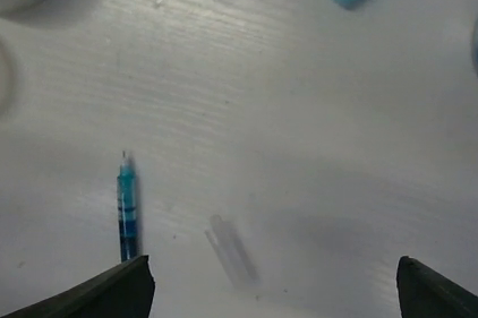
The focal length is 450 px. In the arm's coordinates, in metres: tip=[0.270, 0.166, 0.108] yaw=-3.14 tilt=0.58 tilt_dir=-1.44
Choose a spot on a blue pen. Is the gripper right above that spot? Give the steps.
Blue pen: at (126, 179)
Spot straight below the gripper: (296, 193)
Error right in the image ~ -0.091 m
Error up in the image ~ 0.007 m
Image right, in the arm's axes = (cos(yaw), sin(yaw)) = (cos(-3.14), sin(-3.14)) = (-1.000, -0.002)
Image up, in the arm's axes = (-sin(yaw), cos(yaw)) = (0.002, -1.000)
Move = error right * image right + error up * image up = -0.091 * (-1.000, -0.002) + 0.007 * (0.002, -1.000) = (0.091, -0.007) m
Target = tip + move = (0.270, 0.166) + (0.091, -0.007) = (0.361, 0.159) m
Length of the move = sqrt(0.091**2 + (-0.007)**2) = 0.091 m
Lined up (within 0.02 m)? 0.091 >= 0.02, so no
